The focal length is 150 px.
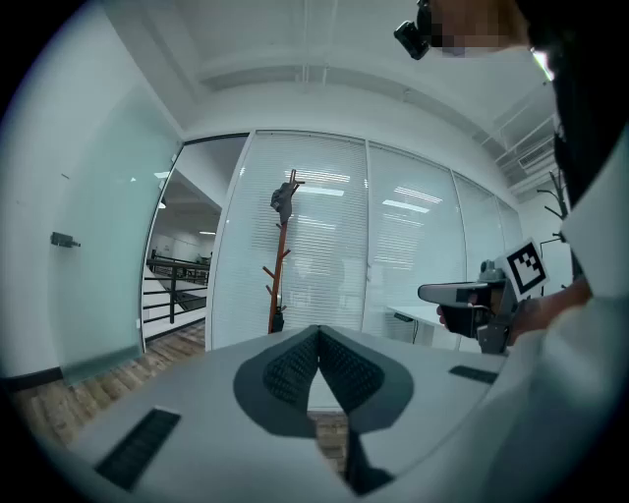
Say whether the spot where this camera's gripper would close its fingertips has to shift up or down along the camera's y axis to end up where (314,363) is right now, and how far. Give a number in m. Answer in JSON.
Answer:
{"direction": "down", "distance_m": 0.028}

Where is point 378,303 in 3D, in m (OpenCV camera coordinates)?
(0.433, 0.347, 0.918)

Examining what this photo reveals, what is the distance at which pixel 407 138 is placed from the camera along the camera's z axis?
3.887 ft

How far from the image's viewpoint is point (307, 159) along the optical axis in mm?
1093

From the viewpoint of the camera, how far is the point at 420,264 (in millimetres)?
980

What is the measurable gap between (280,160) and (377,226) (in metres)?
0.93

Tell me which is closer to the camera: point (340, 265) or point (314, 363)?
point (314, 363)

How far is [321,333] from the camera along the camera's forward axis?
0.310 ft

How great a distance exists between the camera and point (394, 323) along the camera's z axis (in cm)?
90.0

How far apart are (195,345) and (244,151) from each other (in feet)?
7.19

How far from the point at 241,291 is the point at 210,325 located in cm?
33.8

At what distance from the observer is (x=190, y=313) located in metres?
2.14

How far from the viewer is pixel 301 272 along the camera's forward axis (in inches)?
37.25

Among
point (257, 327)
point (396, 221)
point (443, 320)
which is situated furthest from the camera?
point (396, 221)

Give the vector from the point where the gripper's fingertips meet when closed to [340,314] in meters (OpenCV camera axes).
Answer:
(0.162, 0.357, 0.796)

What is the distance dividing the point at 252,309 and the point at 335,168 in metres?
1.21

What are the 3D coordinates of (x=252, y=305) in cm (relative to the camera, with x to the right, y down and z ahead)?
(-40.6, 35.1, 89.6)

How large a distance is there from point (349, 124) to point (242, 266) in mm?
1602

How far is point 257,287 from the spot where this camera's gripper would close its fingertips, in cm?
90.9

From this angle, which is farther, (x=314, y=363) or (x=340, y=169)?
(x=340, y=169)

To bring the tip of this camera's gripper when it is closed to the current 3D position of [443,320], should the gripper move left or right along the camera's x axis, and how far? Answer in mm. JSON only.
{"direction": "right", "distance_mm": 211}

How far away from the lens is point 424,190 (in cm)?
110.1

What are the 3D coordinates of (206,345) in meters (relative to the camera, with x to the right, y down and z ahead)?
(-0.749, 0.657, 0.797)

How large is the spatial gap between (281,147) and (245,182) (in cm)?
44.2

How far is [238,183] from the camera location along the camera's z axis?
1.03m

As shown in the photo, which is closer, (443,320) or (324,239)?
(443,320)

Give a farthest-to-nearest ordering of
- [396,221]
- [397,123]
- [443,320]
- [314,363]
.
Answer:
[397,123]
[396,221]
[443,320]
[314,363]
